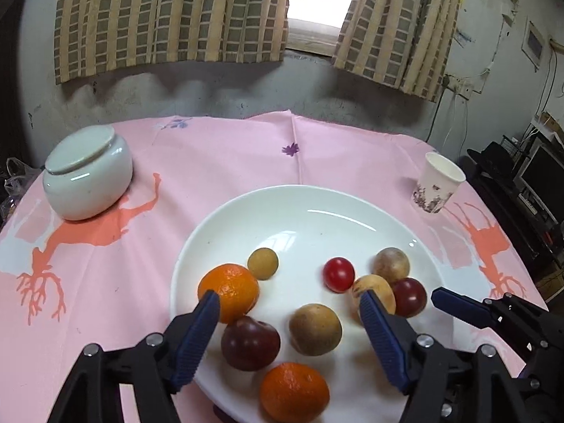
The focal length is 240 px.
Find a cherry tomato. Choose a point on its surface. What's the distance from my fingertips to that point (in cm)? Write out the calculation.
Where the fingertips would meet: at (288, 292), depth ~ 13.1 cm
Cherry tomato: at (339, 275), depth ~ 20.3 cm
Ahead = object depth - fingertip depth = 20.3 - 13.1 = 7.2 cm
Right of the fingertips ~ 4.4 cm
Down from the fingertips ~ 0.5 cm
Distance = sqrt(ahead**2 + right**2 + down**2) = sqrt(7.2**2 + 4.4**2 + 0.5**2) = 8.5 cm
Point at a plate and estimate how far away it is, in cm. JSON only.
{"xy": [309, 226], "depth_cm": 26.1}
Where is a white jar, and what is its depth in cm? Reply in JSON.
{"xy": [87, 173], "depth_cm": 18.9}
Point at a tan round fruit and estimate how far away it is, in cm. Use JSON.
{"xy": [315, 329], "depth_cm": 15.8}
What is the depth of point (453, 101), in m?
0.816
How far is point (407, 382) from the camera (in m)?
0.060
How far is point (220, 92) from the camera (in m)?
0.747
